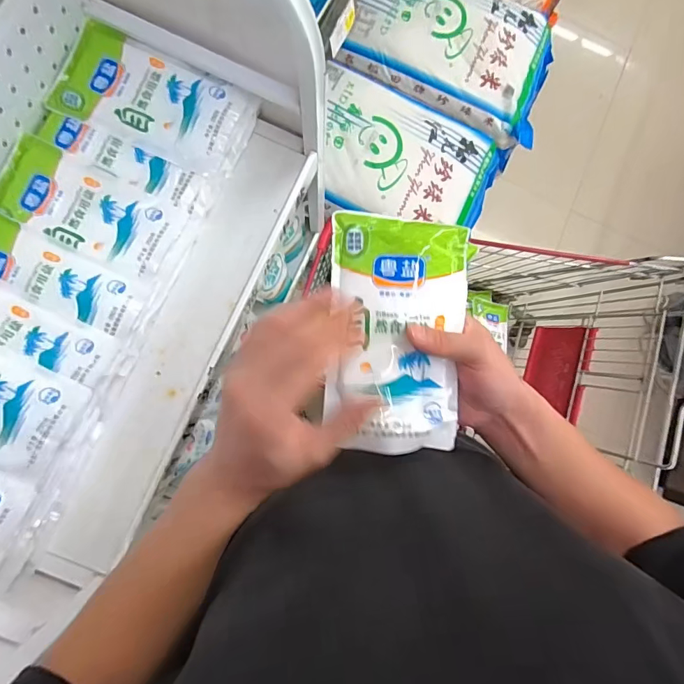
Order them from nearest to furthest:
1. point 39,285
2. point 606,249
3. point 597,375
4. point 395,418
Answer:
1. point 395,418
2. point 39,285
3. point 597,375
4. point 606,249

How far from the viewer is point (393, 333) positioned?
0.344m

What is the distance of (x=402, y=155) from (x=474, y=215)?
245mm

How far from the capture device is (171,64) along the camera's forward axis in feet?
1.564

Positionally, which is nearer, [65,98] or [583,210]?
[65,98]

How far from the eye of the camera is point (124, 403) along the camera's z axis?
523 millimetres

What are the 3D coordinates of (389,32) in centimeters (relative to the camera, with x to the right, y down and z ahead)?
(11.5, -75.1, 99.8)

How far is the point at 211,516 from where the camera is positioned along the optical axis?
33.3 cm

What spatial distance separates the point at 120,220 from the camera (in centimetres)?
47.5

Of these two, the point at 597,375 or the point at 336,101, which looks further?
the point at 336,101

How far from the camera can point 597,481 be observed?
0.362 meters

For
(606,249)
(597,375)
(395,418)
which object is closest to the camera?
(395,418)

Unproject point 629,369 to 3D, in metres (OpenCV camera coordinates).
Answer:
(0.548, 0.052, 0.793)

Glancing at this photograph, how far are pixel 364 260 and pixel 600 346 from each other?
0.730 metres

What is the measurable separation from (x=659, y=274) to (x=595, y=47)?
1345 millimetres

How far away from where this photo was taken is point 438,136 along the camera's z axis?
1003 mm

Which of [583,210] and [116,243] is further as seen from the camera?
[583,210]

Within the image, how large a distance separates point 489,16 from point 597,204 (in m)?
0.870

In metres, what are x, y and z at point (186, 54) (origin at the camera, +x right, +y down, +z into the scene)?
(-0.174, -0.325, 0.478)

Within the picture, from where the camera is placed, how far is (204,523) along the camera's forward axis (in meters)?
0.336

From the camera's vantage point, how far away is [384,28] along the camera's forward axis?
0.998 metres

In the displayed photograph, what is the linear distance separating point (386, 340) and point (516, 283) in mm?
819

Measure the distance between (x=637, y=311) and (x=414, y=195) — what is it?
0.527 meters
